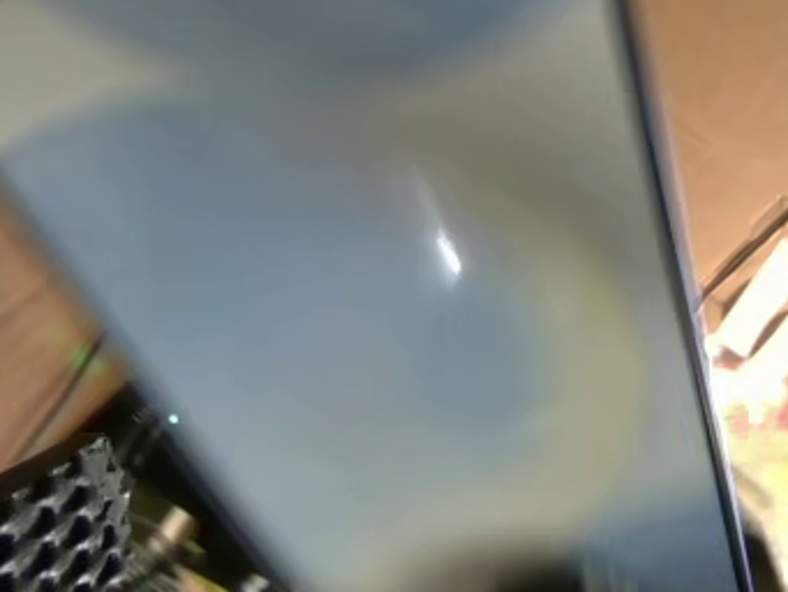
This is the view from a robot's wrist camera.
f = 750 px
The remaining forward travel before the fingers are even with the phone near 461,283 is 1.9 cm.
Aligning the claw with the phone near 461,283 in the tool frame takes 0.3 cm to the left and 1.7 cm up.
